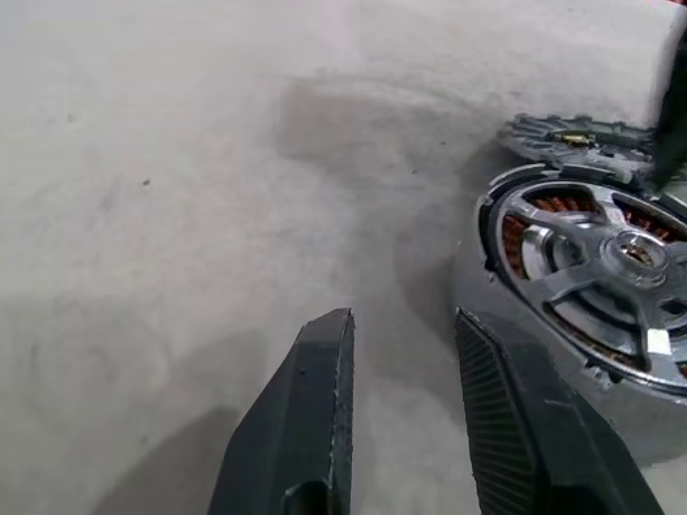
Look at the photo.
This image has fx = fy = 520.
Input: What's the z-distance of the spoked rotor at pixel (x=621, y=261) from the camera? Roughly is fine. Reply in plain English.
Output: That's 13cm.
Input: What's the z-distance of the spot at pixel (x=81, y=468) from the camera? Roughly is fine. Reply in plain English.
Output: That's 10cm.
Input: What's the z-distance of the spot at pixel (x=463, y=241) from the camera? Roughly is fine. Reply in plain English.
Output: That's 14cm.
